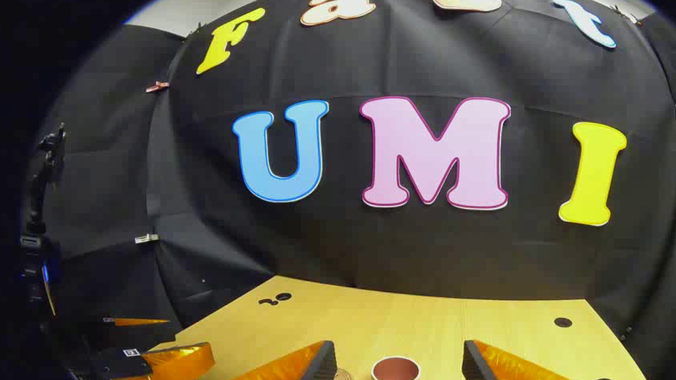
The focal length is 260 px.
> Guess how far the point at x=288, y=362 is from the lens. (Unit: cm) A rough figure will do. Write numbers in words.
eleven centimetres
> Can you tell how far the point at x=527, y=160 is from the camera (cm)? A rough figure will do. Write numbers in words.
forty-nine centimetres
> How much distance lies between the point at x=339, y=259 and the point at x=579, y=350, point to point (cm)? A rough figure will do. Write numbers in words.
seventy-one centimetres
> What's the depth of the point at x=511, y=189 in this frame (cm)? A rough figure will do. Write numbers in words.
fifty-one centimetres
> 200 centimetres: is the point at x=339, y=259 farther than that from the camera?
no
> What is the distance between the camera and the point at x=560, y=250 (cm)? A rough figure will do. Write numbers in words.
forty-six centimetres
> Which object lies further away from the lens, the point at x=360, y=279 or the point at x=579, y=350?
the point at x=360, y=279
